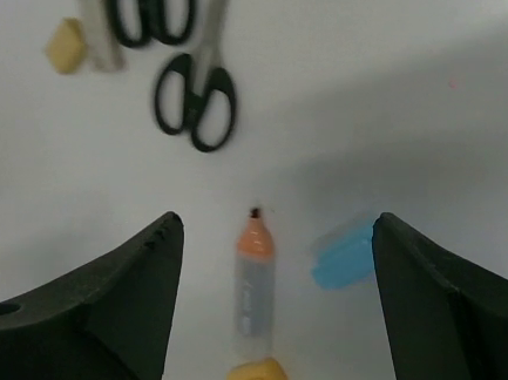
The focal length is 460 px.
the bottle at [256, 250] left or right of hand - Left.
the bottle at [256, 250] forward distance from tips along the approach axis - 5.3 centimetres.
